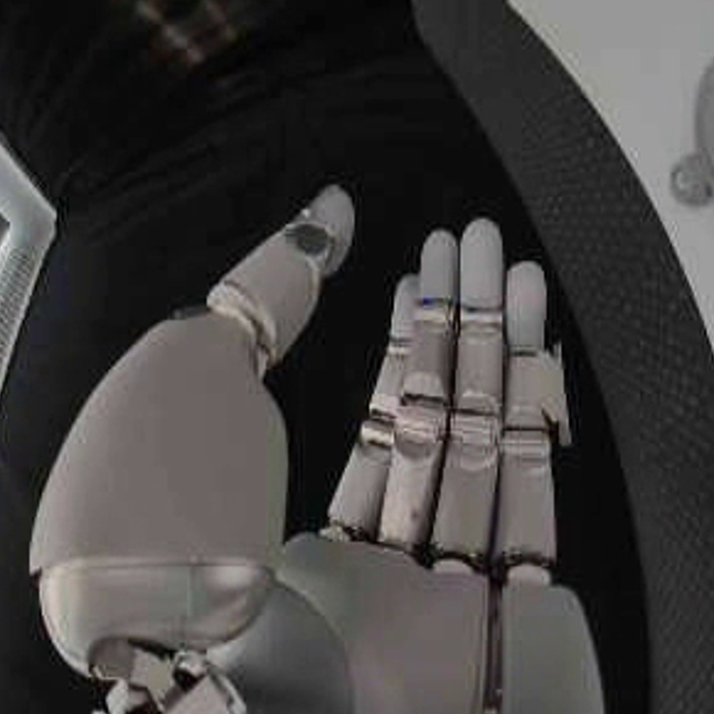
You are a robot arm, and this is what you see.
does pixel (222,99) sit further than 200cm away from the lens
no
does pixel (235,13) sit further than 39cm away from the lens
yes
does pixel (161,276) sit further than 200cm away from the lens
no
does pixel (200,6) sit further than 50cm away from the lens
yes
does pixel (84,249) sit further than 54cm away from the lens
yes
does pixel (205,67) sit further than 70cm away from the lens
yes
